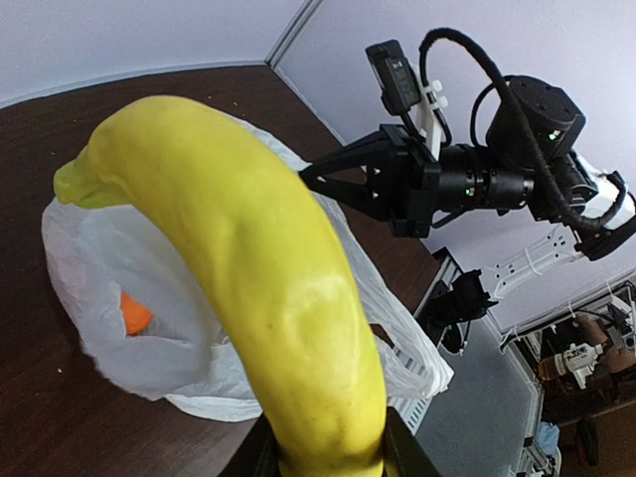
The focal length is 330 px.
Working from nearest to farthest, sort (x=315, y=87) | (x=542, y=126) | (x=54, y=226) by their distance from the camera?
(x=542, y=126), (x=54, y=226), (x=315, y=87)

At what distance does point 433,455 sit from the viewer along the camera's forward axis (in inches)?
19.53

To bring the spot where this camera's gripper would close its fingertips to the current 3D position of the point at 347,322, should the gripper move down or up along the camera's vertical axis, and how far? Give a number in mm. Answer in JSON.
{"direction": "up", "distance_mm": 38}

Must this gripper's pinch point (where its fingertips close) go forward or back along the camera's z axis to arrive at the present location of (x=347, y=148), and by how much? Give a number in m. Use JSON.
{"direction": "forward", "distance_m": 0.171}

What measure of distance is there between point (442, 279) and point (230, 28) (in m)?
0.777

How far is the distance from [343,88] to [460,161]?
64.5 centimetres

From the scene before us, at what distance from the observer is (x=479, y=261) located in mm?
815

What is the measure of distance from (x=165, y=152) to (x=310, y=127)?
748 millimetres

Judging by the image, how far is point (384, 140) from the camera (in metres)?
0.255

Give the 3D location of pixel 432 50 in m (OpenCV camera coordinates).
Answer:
(0.240, -0.447, 0.638)

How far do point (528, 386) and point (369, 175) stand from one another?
2.973 feet

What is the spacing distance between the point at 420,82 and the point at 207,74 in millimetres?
609

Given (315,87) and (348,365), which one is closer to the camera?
(348,365)

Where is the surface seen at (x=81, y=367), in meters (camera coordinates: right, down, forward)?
(-0.268, 0.130, 0.283)

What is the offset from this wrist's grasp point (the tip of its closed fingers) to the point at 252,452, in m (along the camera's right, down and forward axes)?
(-0.018, -0.006, -0.027)

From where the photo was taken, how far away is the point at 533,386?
2.719 ft

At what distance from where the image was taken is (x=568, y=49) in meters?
0.476

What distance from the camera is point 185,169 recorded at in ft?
0.210

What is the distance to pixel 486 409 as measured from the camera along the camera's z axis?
641 millimetres

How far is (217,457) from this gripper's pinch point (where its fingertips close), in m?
0.326

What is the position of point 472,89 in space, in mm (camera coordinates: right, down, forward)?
(322, -349, 632)

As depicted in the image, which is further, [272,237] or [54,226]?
[54,226]

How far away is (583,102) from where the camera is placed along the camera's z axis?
50.6 cm

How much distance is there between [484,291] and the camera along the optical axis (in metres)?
0.561

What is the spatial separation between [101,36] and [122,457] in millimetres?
621

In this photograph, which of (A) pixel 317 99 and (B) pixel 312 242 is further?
(A) pixel 317 99

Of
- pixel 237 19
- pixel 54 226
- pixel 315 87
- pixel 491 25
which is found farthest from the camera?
pixel 315 87
